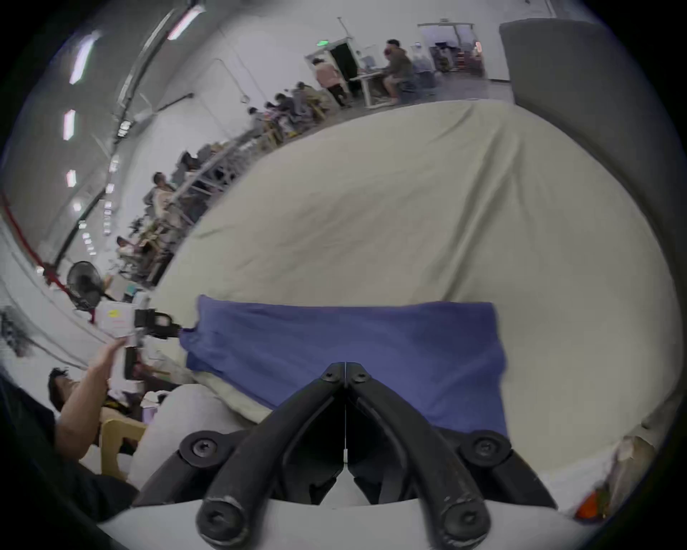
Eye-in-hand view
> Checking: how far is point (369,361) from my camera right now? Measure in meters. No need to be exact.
~0.20 m
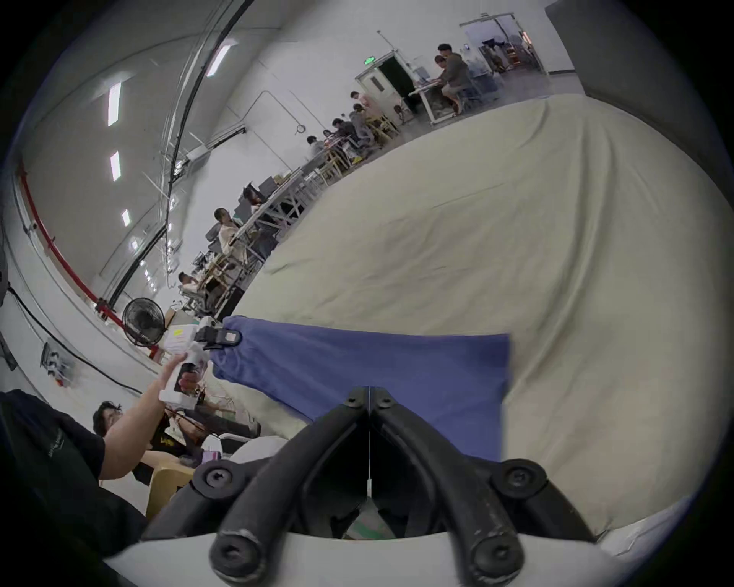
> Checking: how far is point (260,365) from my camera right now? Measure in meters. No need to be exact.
~0.34 m
